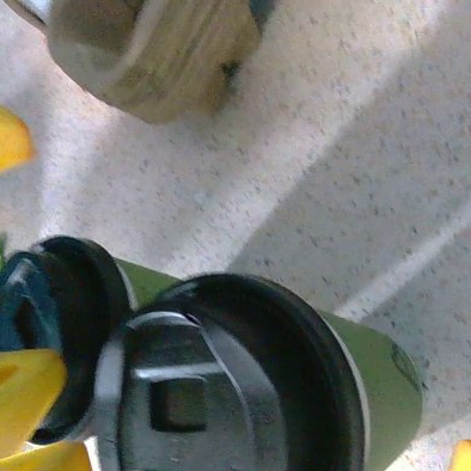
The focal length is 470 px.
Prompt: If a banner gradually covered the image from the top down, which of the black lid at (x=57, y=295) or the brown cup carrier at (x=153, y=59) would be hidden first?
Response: the brown cup carrier

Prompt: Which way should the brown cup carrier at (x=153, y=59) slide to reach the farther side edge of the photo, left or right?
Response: right

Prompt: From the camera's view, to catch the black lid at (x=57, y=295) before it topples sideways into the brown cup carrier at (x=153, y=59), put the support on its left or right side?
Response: right

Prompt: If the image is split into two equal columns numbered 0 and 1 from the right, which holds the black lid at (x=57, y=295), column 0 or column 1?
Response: column 1

